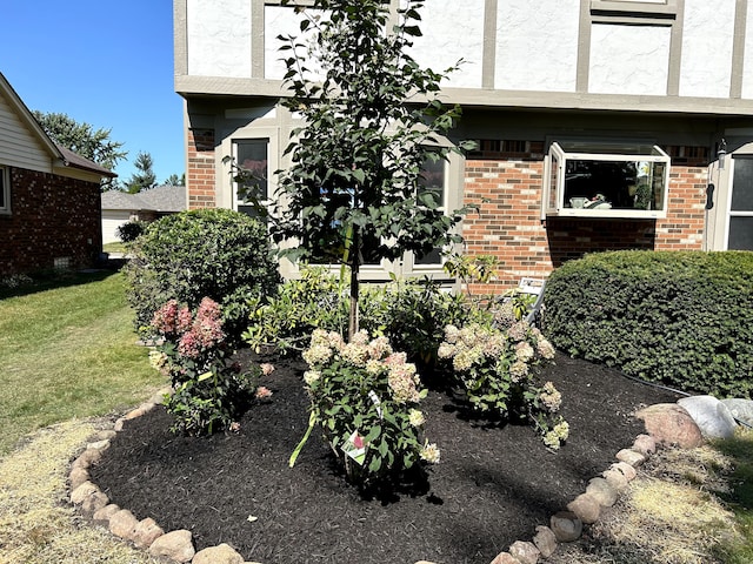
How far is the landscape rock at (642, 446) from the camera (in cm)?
346.9
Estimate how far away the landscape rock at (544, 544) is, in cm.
241.0
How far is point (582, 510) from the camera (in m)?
2.684
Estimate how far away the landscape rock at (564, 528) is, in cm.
252.0
